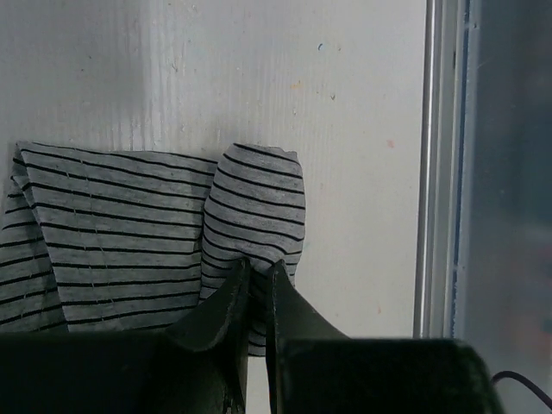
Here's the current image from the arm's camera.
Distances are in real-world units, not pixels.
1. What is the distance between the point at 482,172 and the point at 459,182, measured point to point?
roughly 58mm
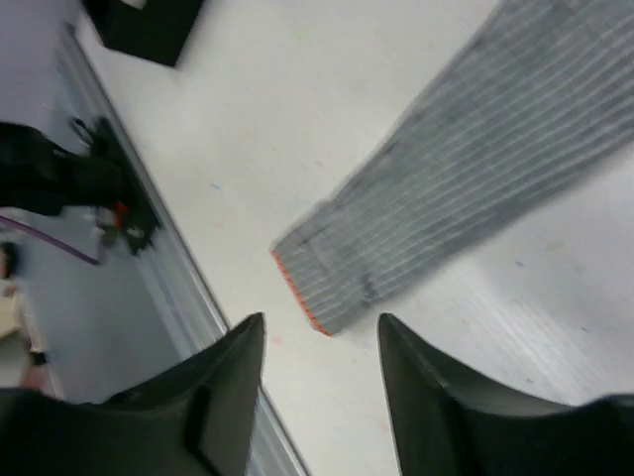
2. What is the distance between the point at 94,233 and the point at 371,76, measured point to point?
roughly 512mm
